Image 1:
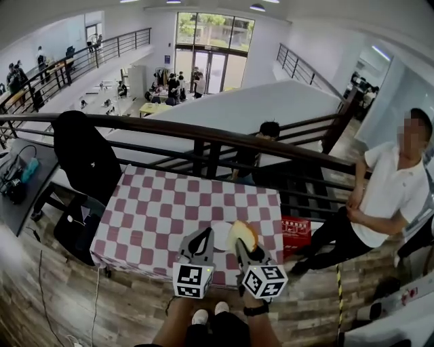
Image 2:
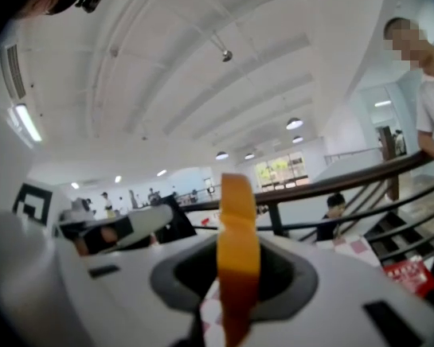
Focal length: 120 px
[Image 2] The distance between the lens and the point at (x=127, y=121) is 3.15 meters.
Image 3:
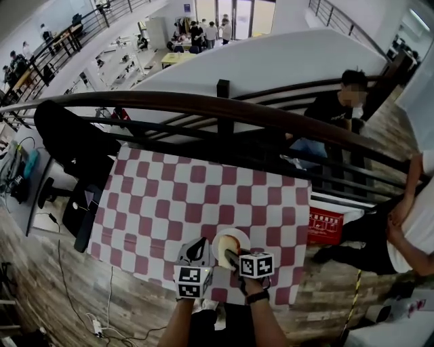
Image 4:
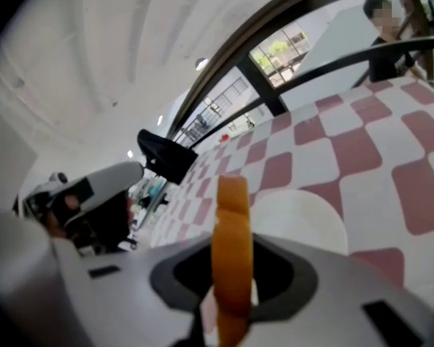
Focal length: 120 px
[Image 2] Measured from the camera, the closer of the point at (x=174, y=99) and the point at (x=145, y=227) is the point at (x=145, y=227).
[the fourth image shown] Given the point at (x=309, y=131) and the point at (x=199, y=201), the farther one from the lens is the point at (x=199, y=201).
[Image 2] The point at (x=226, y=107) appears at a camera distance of 3.94 meters.
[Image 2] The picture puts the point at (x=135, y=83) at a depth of 2.04 meters.
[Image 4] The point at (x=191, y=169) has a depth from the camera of 0.71 meters.
